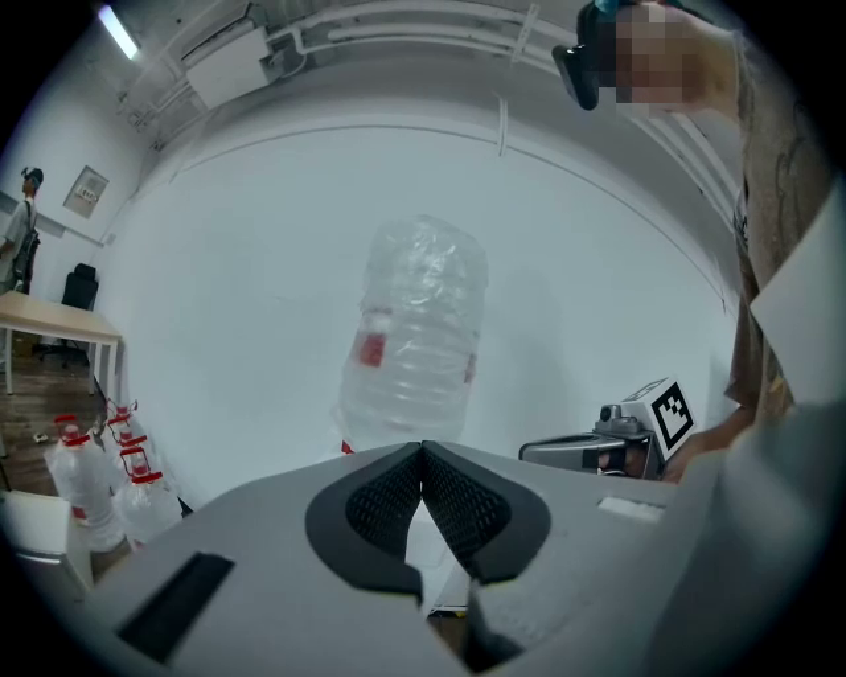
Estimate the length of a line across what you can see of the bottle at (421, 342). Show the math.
Real size ~ 21.8 cm
Opposite edges: (358, 328), (476, 354)
Size in pixels = sqrt((476 - 358)**2 + (354 - 328)**2) = 121 px
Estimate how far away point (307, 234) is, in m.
0.62
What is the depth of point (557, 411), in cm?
55.2
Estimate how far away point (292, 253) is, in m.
0.61
